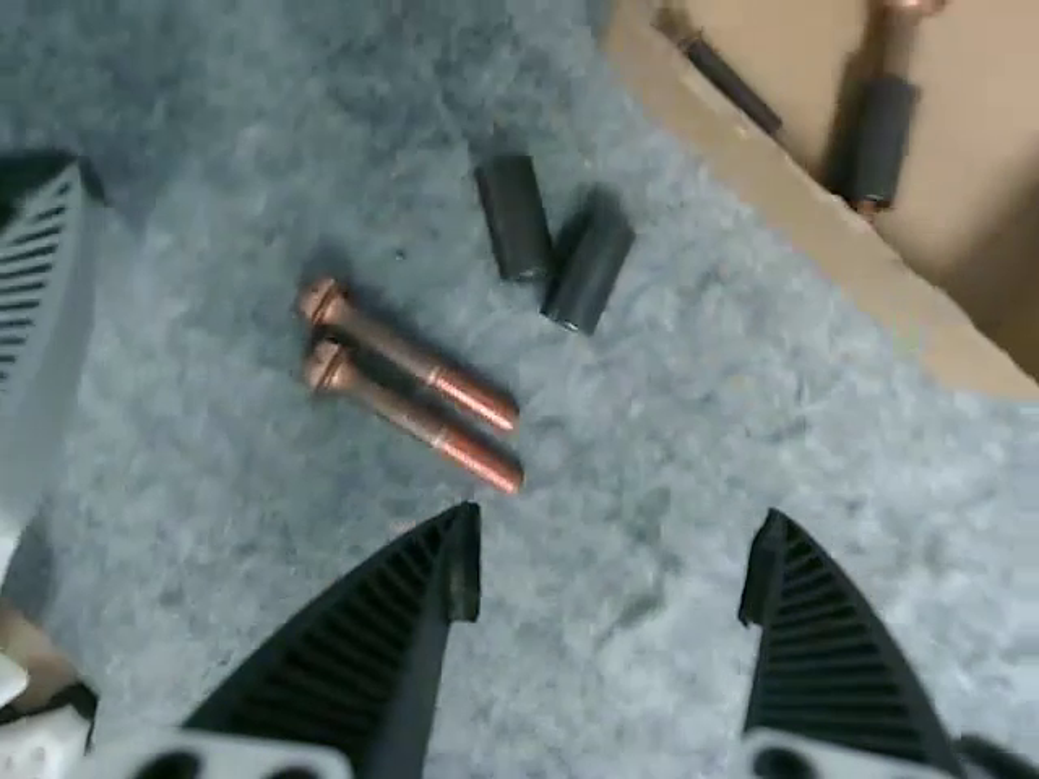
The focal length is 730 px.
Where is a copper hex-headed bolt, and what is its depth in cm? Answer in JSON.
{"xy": [330, 372], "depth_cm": 21.4}
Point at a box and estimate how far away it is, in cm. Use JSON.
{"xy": [944, 271], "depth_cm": 21.9}
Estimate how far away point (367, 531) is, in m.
0.228
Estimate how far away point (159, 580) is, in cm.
22.9
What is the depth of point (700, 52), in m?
0.207
